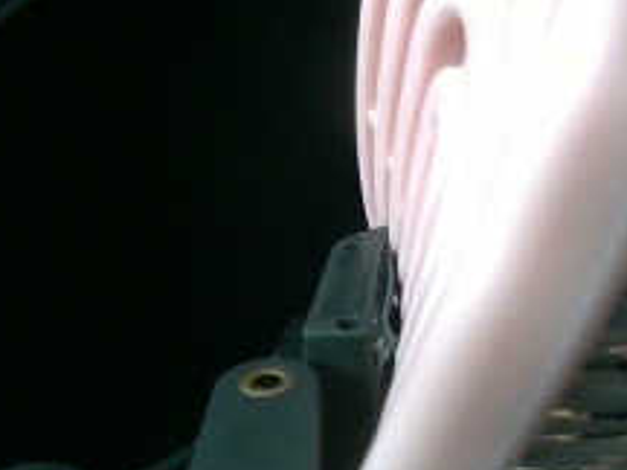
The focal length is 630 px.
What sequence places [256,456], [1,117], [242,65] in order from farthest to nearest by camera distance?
1. [242,65]
2. [1,117]
3. [256,456]

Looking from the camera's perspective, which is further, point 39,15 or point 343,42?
point 343,42

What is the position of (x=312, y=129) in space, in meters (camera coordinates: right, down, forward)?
(0.003, -0.197, 1.192)

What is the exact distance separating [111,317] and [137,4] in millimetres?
499

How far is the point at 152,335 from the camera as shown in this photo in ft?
3.66

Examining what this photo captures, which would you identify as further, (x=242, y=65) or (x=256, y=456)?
(x=242, y=65)

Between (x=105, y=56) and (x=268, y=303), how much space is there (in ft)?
1.62

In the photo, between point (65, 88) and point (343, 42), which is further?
point (343, 42)

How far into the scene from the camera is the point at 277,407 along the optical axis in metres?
0.07

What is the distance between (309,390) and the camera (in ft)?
0.23

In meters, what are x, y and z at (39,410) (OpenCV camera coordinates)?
(-0.422, 0.276, 1.057)

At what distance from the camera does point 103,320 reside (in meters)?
1.08

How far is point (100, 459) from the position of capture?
1108 millimetres

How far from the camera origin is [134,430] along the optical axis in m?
1.12

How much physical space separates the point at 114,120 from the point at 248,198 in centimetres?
24.9

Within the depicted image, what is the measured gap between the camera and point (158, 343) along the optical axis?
1122 millimetres

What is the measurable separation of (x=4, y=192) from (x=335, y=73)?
579 mm

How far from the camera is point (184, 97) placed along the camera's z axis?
3.568ft

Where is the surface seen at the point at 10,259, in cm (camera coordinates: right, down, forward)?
(-44.2, 3.7, 101.3)

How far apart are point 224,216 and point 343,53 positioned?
1.238 ft

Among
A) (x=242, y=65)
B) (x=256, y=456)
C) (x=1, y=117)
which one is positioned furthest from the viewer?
(x=242, y=65)

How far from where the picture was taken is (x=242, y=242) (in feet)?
3.81

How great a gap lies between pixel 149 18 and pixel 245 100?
0.631 feet
